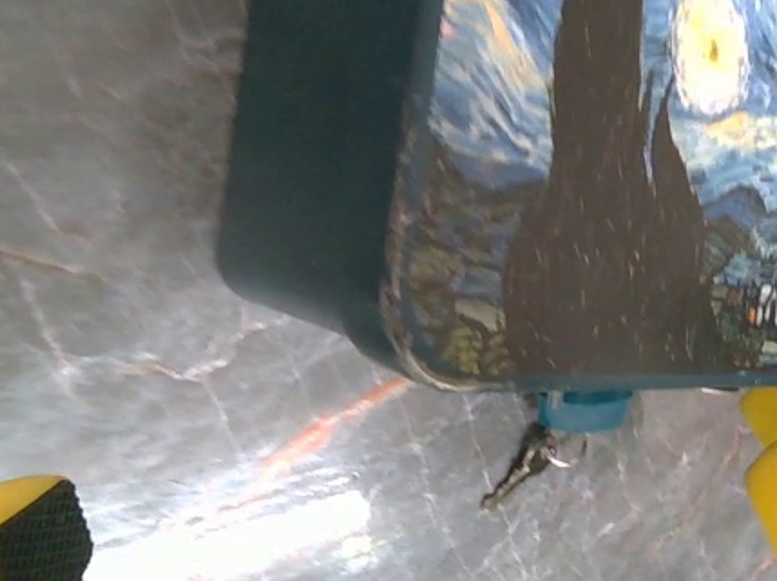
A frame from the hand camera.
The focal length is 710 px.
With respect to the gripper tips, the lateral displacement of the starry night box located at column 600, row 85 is 1.0 inches to the right.
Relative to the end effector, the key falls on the right.
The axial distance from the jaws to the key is 3.9 inches.
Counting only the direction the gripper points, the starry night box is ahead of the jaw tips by 1.6 inches.
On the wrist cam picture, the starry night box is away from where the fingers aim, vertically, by 1.9 inches up.
